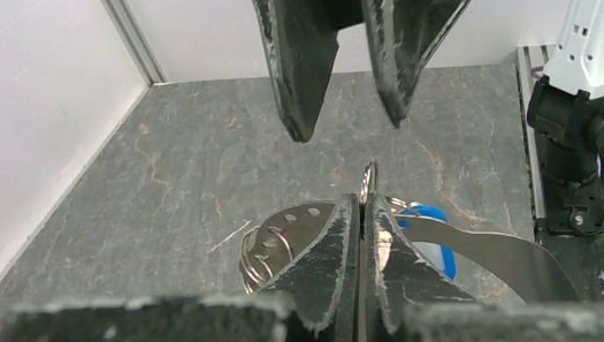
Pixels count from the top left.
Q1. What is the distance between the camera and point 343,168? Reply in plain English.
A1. The distance between the lens and point 343,168 is 28.5 inches.

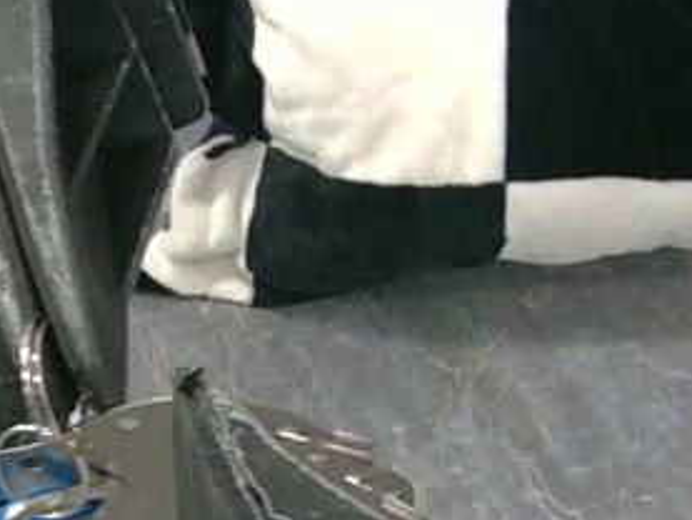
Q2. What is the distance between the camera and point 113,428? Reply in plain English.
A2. The distance between the lens and point 113,428 is 6.7 inches.

